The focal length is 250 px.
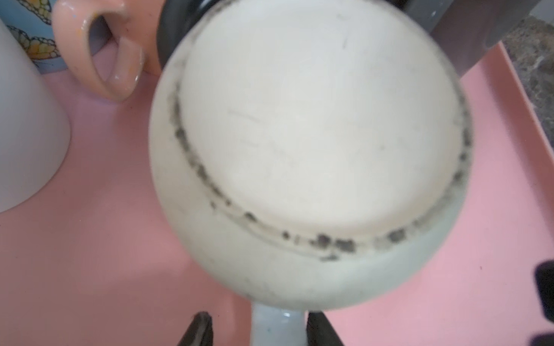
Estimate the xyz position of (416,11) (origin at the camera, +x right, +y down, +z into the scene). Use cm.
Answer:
(5.2, -5.7, 10.2)

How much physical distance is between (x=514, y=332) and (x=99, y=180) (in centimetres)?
23.4

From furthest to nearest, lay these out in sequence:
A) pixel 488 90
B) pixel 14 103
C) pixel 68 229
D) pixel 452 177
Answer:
pixel 488 90 → pixel 68 229 → pixel 14 103 → pixel 452 177

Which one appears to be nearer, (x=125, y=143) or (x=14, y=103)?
(x=14, y=103)

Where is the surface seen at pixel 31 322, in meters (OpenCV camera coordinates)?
(-0.114, 0.065, 0.108)

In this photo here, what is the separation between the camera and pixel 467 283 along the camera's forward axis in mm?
143

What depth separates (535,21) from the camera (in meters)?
0.237

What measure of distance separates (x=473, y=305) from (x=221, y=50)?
16.9cm

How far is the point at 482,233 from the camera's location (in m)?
0.155

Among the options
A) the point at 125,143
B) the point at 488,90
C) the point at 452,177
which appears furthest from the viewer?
the point at 488,90

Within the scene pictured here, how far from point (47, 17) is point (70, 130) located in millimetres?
56

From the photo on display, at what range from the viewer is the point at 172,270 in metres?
0.125

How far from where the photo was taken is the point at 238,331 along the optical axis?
11.9 cm

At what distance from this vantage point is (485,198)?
0.163 meters

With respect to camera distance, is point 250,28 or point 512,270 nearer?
point 250,28

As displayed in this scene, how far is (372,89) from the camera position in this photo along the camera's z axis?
0.063 m

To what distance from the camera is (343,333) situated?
12.6 cm

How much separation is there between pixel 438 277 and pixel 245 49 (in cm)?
14.9

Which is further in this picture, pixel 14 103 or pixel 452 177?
pixel 14 103

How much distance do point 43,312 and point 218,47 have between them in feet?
0.462

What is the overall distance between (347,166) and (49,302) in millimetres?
148

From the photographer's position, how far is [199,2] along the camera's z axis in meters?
0.087

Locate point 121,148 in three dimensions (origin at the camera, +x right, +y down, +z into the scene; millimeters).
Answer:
(-92, -13, 145)
